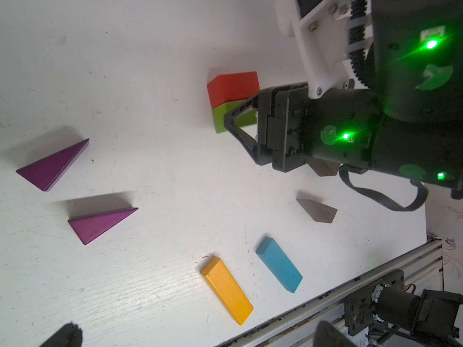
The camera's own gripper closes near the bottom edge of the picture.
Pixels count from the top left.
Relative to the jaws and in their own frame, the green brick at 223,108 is 1.2 in to the right, 2.1 in up and 9.4 in forward.
